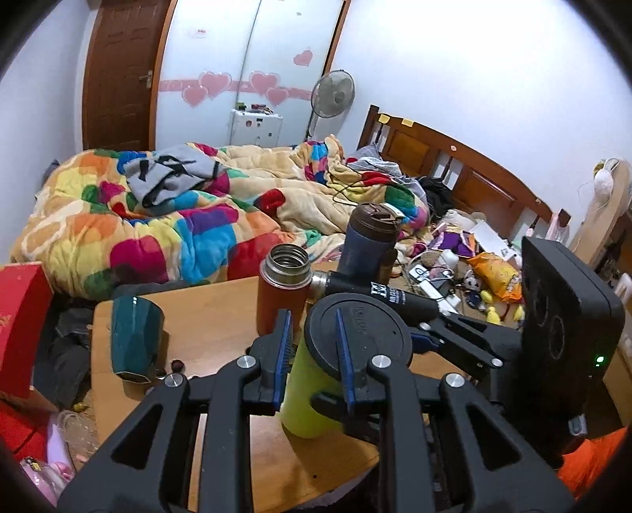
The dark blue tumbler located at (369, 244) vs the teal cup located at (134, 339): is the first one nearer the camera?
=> No.
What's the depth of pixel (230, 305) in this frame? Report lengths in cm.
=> 34.0
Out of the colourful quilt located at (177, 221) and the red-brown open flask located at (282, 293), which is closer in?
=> red-brown open flask
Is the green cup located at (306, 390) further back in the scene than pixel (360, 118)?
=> No.
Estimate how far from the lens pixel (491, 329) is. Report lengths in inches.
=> 5.5
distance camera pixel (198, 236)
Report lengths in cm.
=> 50.2
